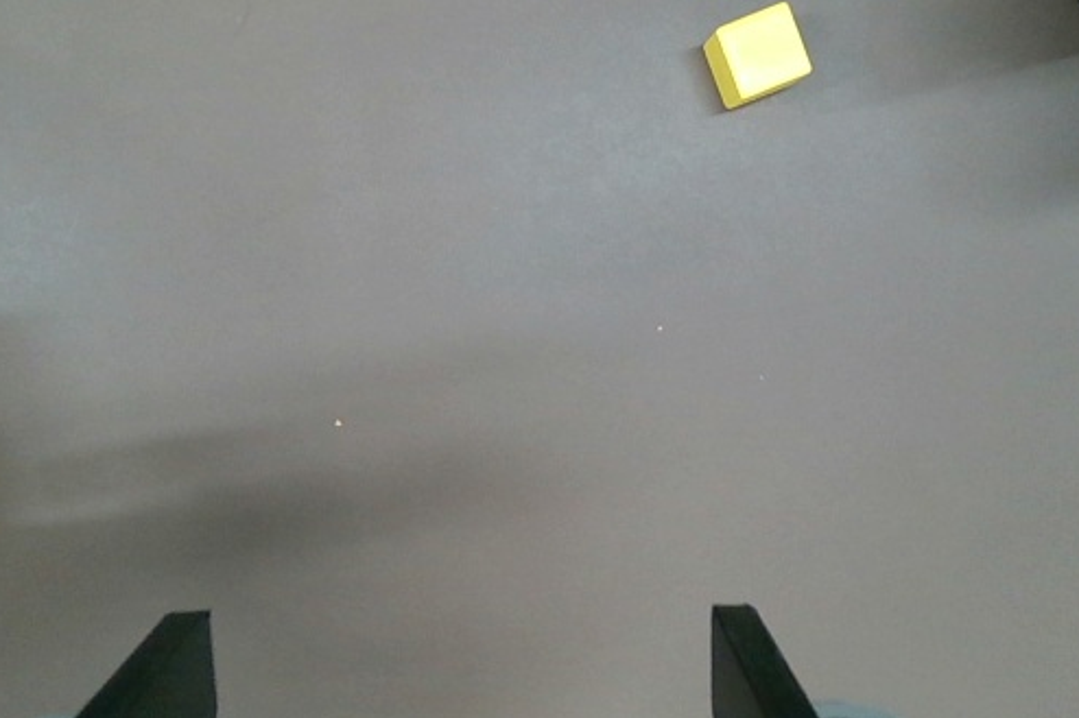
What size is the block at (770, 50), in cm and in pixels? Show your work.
Actual size ≈ 6.4 cm
Opposite edges: (710, 74), (803, 37)
Apparent size = √((803 − 710)² + (74 − 37)²) = 100 px
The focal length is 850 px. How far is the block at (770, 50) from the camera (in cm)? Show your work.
Depth = focal length × actual size ÷ apparent size = 850 × 6.4 ÷ 100 = 54.4 cm
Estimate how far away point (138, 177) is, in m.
0.612
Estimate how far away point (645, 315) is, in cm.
61.3
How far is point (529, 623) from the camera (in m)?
0.639
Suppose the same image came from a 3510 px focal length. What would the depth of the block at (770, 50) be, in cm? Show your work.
Depth = focal length × actual size ÷ apparent size = 3510 × 6.4 ÷ 100 = 224.6 cm
